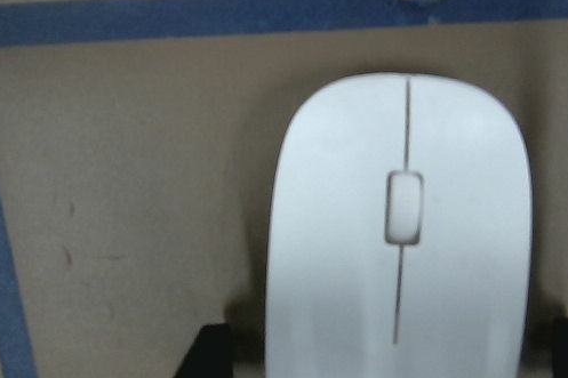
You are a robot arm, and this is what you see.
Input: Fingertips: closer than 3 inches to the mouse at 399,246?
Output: yes
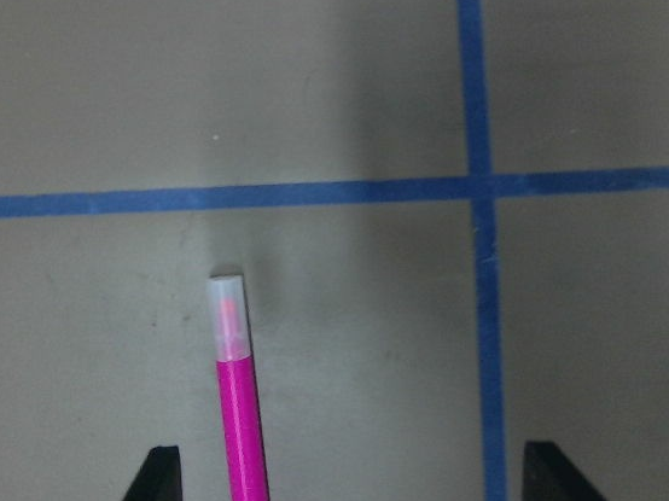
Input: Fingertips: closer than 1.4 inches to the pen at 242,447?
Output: no
